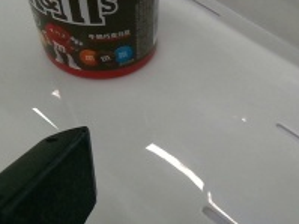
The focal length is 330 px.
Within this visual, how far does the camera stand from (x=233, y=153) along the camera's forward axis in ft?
0.530

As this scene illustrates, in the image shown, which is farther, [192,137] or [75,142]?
[192,137]

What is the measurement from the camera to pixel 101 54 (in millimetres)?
173

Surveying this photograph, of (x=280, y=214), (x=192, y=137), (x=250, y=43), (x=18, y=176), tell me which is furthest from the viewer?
(x=250, y=43)

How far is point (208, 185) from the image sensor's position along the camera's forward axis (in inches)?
5.96

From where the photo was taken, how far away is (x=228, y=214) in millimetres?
143

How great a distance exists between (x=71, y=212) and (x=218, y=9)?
193 millimetres

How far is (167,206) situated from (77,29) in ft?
0.300

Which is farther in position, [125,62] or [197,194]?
[125,62]

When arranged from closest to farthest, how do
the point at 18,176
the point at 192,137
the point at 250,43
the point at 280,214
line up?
the point at 18,176 → the point at 280,214 → the point at 192,137 → the point at 250,43

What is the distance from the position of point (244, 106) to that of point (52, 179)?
131 millimetres

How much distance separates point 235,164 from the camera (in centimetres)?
15.8

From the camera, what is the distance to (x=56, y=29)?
16.6 centimetres

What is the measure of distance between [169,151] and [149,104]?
3.1cm

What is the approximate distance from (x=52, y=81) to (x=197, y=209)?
0.345 ft

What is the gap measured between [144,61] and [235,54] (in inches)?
2.32

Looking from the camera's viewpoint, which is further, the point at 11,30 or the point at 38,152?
the point at 11,30

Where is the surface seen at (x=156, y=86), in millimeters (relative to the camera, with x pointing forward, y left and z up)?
(189, -5, 15)

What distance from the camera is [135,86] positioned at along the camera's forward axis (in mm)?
189

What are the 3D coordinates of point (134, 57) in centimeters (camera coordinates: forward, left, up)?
(18.2, 0.7, 2.9)

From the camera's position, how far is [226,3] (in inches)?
9.16

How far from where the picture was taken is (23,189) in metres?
0.066

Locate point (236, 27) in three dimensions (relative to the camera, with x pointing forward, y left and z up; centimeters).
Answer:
(22.2, -6.1, 5.9)
